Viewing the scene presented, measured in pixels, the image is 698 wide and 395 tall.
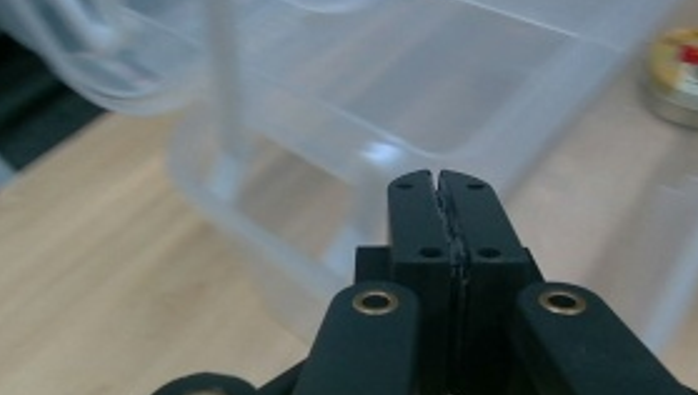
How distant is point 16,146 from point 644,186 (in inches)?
65.81

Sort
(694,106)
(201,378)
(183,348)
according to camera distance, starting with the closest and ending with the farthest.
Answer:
(201,378)
(183,348)
(694,106)

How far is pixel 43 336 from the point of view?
0.295 m

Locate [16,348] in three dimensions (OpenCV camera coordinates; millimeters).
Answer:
(-172, 79, 292)

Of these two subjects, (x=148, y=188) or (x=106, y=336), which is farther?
(x=148, y=188)

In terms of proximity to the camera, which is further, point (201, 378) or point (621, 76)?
point (621, 76)

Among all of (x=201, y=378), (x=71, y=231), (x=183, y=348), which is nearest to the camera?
(x=201, y=378)

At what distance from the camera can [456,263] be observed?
0.088 meters

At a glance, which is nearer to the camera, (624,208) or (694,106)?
(624,208)

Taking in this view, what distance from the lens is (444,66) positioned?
1.271 feet

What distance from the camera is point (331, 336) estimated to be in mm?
71

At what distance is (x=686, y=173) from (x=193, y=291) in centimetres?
27.9

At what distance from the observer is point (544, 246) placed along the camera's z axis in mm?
274

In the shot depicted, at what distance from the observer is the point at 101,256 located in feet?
1.068

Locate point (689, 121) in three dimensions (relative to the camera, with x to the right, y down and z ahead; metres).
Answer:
(0.203, -0.046, 0.309)

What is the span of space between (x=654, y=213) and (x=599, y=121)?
2.99 inches

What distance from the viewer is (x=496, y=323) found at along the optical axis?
0.279 feet

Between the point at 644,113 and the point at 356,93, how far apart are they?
0.616 feet

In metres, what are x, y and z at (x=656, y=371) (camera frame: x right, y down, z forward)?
(0.036, 0.020, 0.059)

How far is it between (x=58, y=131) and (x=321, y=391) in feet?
5.656

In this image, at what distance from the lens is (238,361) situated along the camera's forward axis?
0.863 feet

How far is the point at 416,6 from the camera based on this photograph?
0.445 metres
